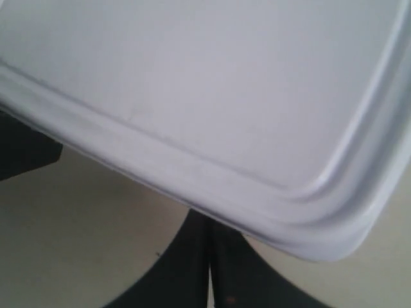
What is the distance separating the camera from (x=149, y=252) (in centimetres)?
16.8

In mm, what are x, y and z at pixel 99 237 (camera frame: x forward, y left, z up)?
(178, 59, -54)

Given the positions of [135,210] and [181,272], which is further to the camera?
[135,210]

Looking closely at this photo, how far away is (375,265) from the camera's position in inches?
5.41

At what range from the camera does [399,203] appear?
0.140m

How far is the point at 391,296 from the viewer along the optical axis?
0.436 feet

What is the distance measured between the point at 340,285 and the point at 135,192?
11.1cm

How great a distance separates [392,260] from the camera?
136mm

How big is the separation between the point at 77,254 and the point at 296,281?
0.119 m

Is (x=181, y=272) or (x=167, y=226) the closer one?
(x=181, y=272)

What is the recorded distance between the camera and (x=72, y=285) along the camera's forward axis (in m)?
0.176

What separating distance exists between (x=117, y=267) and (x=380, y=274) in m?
0.127

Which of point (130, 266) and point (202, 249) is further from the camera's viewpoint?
point (130, 266)

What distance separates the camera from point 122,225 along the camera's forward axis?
0.578 feet

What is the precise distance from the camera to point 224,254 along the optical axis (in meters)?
0.083

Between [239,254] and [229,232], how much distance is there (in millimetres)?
12

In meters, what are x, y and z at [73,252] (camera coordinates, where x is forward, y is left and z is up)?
(0.181, 0.074, -0.063)
